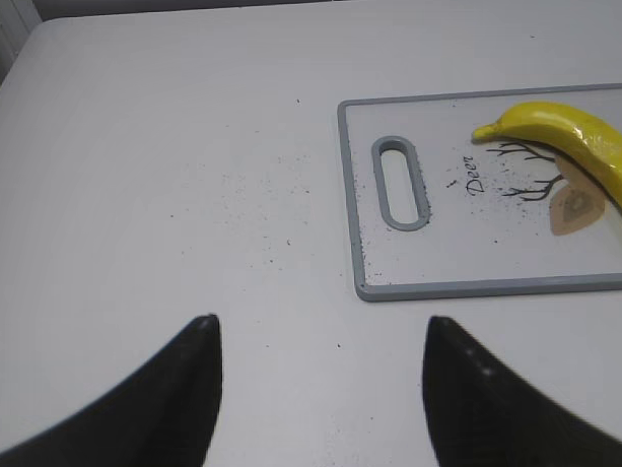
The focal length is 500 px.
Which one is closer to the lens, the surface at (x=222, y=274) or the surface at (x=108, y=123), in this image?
the surface at (x=222, y=274)
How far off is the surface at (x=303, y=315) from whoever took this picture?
approximately 14.5 inches
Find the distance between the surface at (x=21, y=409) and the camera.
approximately 13.3 inches
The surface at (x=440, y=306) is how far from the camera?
approximately 14.5 inches
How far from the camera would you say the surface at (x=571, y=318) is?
approximately 14.1 inches
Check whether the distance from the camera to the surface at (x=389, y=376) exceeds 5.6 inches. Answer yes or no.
yes
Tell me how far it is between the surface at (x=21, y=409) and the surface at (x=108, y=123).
approximately 11.3 inches
